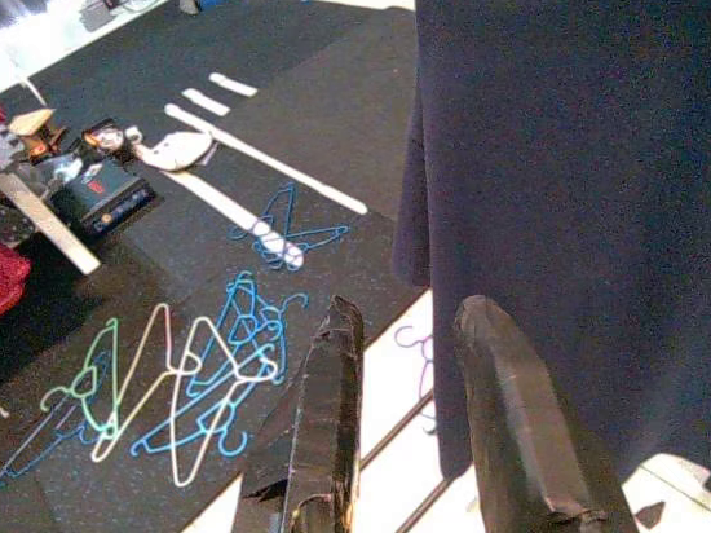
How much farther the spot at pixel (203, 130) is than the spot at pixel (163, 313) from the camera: fifty-two centimetres.
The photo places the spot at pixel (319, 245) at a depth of one hundred twenty centimetres.
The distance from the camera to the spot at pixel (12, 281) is one hundred three centimetres.
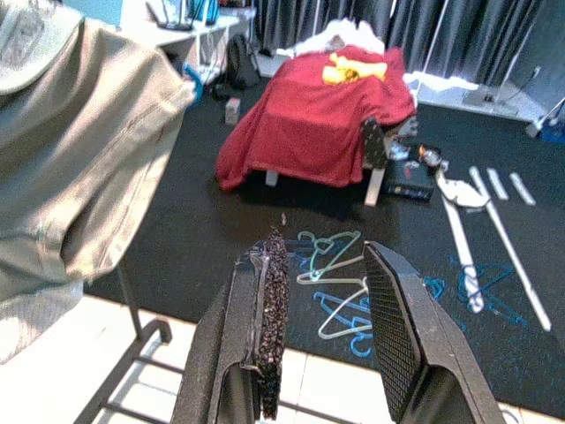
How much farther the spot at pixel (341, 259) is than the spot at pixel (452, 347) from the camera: one hundred fourteen centimetres.
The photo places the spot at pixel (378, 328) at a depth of nine centimetres.
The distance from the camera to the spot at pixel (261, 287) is eight centimetres.
